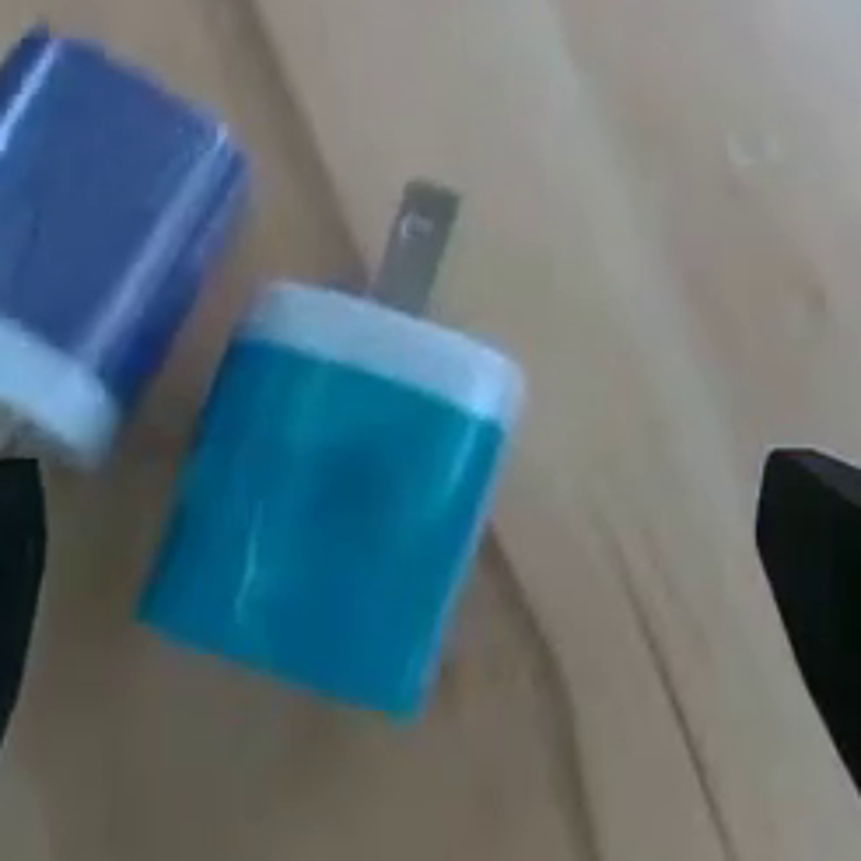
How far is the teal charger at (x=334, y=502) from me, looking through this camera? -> 103 mm.
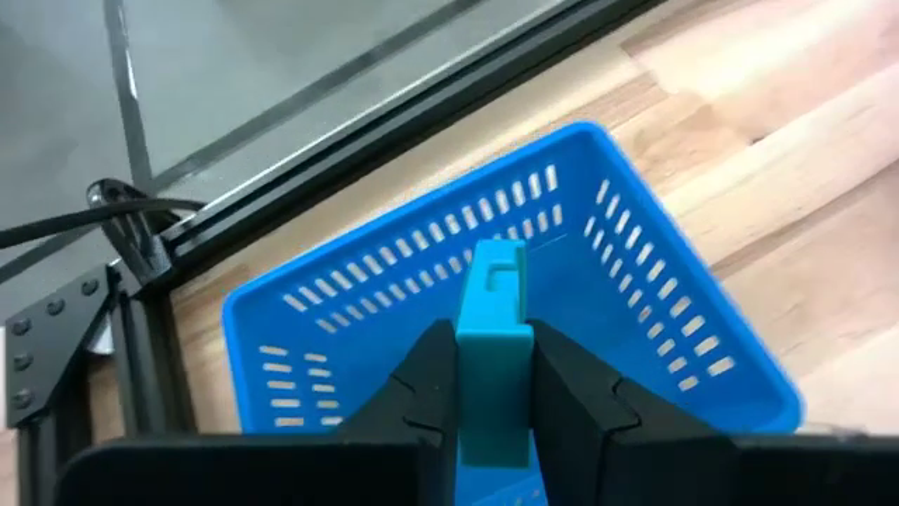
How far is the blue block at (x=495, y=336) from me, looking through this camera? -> 87 mm.
